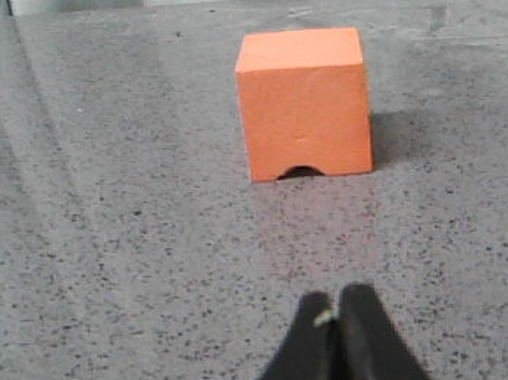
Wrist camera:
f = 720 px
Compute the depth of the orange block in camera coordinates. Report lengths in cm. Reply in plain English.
Roughly 35.0 centimeters from the viewpoint.
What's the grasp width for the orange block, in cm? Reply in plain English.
Somewhere near 6.2 centimeters.
